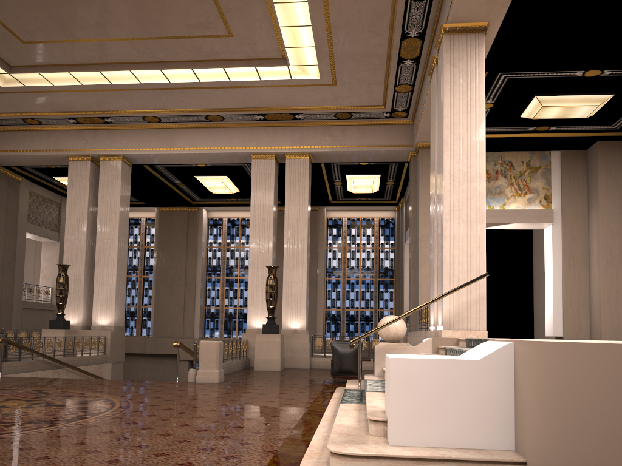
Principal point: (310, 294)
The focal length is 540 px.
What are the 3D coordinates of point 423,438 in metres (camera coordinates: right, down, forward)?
(0.85, 1.09, 4.05)

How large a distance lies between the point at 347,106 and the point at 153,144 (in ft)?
19.7

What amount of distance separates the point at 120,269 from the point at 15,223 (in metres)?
5.33

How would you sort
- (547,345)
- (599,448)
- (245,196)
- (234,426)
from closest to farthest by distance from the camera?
(599,448), (547,345), (234,426), (245,196)

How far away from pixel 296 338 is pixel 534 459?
11.9 m

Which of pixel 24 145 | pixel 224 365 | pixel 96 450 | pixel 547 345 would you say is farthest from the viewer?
pixel 24 145

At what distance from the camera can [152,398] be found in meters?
7.80

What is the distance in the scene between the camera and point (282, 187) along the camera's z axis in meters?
19.8

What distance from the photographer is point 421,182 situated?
14841 mm

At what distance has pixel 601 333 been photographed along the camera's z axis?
14.1m

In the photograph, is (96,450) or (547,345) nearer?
(547,345)

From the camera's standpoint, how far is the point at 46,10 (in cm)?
1088

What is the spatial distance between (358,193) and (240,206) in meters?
5.22

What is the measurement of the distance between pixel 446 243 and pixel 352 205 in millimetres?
13685

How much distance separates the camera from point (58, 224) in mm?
21556

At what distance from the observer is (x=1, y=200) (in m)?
18.0

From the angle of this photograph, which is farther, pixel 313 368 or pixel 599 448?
pixel 313 368

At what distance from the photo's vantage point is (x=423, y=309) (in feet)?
43.8

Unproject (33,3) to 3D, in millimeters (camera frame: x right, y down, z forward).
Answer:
(-5539, -5795, 10667)

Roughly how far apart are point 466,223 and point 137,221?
1841 cm

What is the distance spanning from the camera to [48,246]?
21.6 metres

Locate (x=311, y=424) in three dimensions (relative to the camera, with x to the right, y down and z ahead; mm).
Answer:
(3, 1418, 5830)

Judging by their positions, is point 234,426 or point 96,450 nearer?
point 96,450
